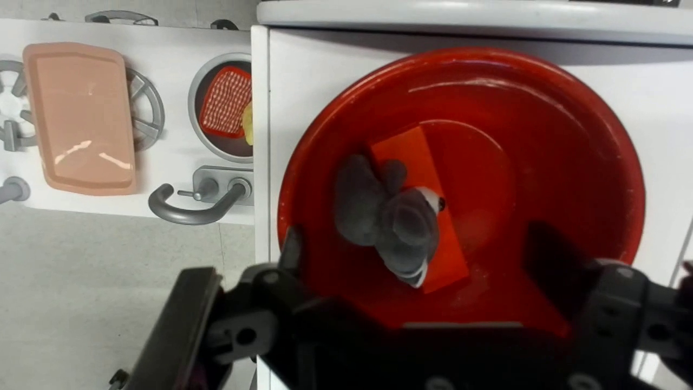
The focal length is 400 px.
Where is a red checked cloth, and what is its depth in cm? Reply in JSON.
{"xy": [229, 92], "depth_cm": 60.3}
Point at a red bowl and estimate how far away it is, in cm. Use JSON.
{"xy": [533, 150], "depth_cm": 20.1}
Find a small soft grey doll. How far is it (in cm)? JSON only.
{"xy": [386, 220], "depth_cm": 18.3}
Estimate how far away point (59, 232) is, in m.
1.215
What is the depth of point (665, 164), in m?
0.216
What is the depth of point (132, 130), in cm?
60.2
